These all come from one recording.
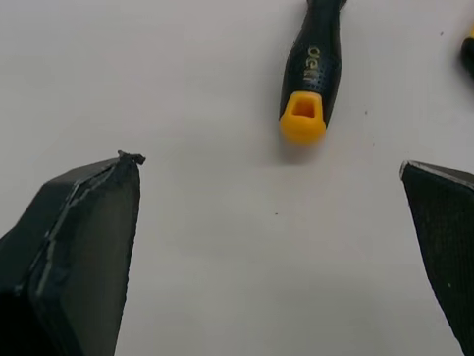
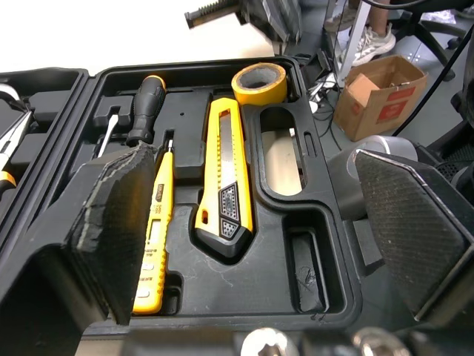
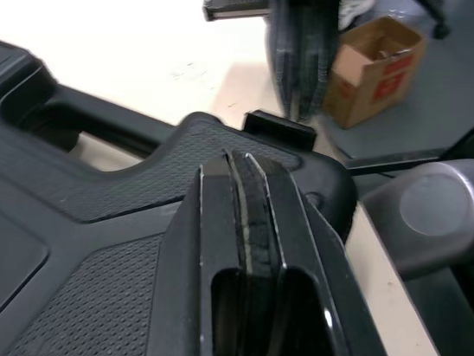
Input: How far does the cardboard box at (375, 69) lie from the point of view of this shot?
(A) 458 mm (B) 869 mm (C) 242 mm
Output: (B)
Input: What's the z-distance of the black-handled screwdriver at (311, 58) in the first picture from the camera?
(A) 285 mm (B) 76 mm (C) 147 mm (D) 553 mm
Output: (C)
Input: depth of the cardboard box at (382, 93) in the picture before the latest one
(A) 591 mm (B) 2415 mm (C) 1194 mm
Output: (C)
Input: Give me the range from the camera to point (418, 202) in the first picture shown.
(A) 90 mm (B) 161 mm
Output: (A)
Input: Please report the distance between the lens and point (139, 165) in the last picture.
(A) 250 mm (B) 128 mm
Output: (B)
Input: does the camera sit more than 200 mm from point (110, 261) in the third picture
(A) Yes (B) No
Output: (B)
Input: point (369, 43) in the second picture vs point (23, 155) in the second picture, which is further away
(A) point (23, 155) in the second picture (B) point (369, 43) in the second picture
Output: (B)
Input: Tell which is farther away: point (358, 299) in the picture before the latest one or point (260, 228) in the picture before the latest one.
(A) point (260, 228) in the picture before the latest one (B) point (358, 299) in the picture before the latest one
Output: (A)
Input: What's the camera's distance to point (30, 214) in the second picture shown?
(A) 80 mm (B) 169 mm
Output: (B)
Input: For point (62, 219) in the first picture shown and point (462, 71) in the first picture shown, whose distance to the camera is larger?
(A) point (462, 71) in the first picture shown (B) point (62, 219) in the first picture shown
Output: (A)
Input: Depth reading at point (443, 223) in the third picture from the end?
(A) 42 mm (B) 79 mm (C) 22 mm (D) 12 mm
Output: (B)
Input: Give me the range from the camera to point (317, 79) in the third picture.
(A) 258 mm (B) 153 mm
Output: (B)
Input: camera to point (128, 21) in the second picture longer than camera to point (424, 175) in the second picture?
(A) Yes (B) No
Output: (A)
